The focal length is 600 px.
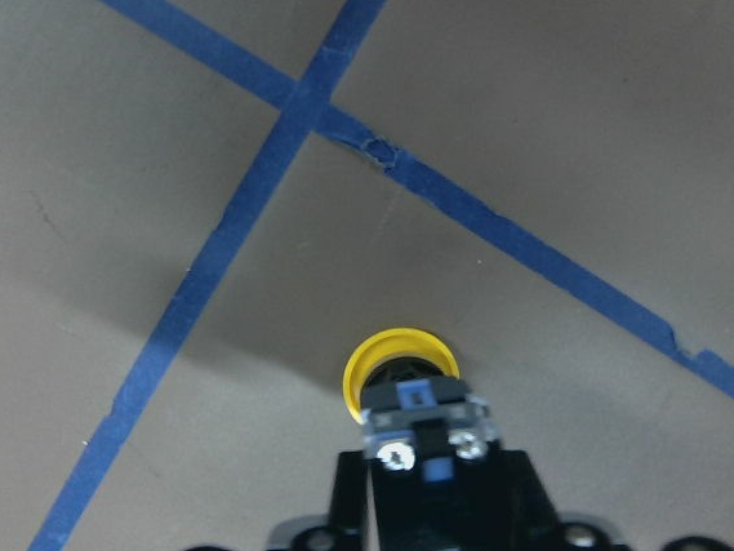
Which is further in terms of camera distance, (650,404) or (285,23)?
(650,404)

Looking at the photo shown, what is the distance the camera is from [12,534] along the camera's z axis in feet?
0.69

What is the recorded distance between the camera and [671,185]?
0.636ft

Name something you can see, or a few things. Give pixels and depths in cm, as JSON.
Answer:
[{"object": "yellow button", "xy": [397, 343], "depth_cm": 19.8}]

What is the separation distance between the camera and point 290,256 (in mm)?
193

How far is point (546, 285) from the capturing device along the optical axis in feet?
0.66

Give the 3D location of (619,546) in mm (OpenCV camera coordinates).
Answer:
(47, 51, 111)

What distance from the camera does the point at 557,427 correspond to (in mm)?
211

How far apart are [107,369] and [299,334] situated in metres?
0.06

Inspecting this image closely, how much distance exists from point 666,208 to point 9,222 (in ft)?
0.69

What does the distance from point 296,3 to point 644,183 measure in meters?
0.12

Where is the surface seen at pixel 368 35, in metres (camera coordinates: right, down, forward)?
(0.000, -0.072, 0.180)

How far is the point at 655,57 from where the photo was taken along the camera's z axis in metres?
0.18

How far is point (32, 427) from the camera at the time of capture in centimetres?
20.1

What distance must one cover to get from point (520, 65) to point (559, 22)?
0.056 ft

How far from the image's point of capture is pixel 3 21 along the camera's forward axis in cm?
17.4

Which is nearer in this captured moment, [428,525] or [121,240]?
[428,525]

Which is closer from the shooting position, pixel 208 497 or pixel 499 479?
pixel 499 479
